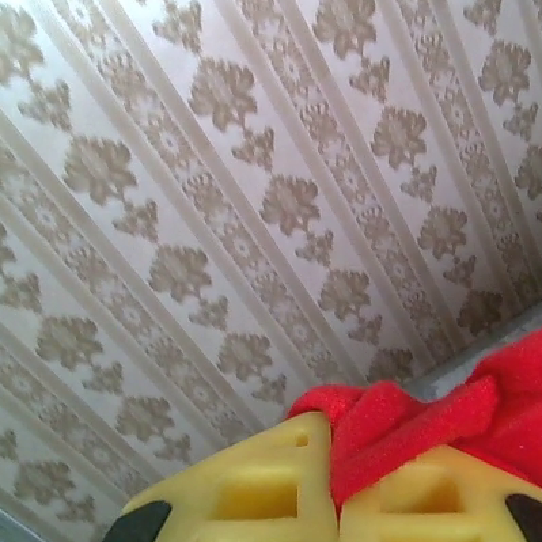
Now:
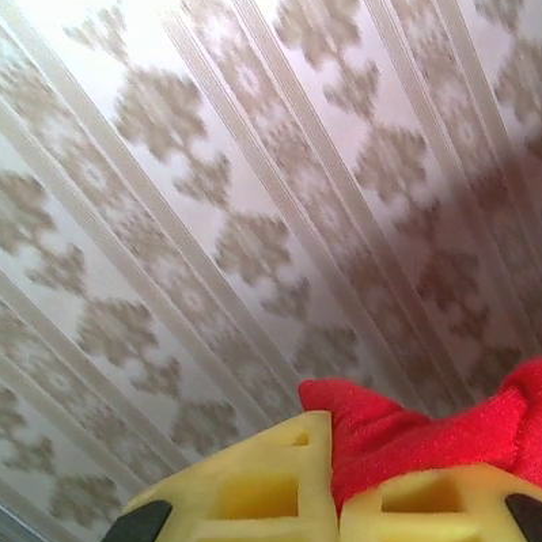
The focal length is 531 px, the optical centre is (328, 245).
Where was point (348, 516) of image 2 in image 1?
on the gripper
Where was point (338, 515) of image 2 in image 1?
on the gripper
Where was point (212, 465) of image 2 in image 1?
on the gripper
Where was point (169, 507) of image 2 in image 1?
on the gripper
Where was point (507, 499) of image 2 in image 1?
on the gripper
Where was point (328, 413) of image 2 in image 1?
on the gripper
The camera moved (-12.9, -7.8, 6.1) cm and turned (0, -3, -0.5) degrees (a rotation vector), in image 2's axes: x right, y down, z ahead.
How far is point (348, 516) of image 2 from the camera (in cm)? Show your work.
In image 1: it moves with the camera, so can't triangulate
Depth by eye ≈ 6.1 cm
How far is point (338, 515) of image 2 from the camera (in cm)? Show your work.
In image 1: it moves with the camera, so can't triangulate
Depth by eye ≈ 6.2 cm
